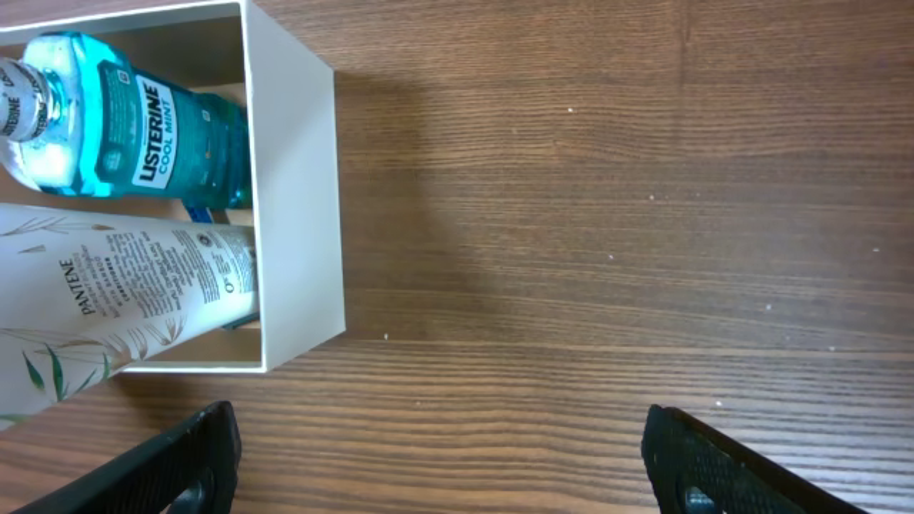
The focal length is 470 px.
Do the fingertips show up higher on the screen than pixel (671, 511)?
yes

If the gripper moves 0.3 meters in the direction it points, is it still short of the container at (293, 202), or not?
no

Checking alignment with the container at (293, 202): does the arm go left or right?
left

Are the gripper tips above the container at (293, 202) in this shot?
no

